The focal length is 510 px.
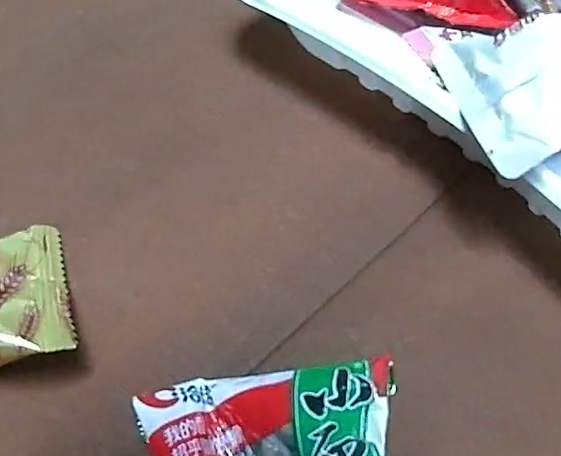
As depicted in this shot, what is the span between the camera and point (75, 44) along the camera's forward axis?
20.5 centimetres

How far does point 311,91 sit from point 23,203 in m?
0.110

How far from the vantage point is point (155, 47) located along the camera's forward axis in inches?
7.86

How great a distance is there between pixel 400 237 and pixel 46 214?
0.114 m

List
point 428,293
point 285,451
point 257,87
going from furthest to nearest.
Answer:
1. point 257,87
2. point 428,293
3. point 285,451

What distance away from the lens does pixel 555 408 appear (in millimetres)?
124

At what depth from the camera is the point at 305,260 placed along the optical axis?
148 millimetres

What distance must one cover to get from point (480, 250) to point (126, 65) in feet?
0.491

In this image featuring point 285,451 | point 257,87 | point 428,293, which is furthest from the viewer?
point 257,87

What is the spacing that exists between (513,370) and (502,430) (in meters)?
0.018

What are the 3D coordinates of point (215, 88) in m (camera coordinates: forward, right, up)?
(0.185, -0.023, 0.053)

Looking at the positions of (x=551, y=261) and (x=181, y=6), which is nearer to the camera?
(x=551, y=261)

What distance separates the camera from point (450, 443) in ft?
0.389

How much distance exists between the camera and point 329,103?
0.600ft

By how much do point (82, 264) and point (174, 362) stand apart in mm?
44

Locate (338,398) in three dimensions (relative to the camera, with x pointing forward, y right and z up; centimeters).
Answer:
(11.7, 1.4, -4.1)

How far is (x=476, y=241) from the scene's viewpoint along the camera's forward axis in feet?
0.502

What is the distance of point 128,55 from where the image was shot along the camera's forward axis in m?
0.198

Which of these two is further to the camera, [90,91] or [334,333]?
[90,91]

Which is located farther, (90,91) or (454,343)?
(90,91)

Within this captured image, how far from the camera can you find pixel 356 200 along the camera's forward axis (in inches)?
6.31

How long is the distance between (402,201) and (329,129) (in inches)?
1.45

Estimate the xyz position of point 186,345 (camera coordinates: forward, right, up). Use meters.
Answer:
(0.134, -0.026, -0.032)
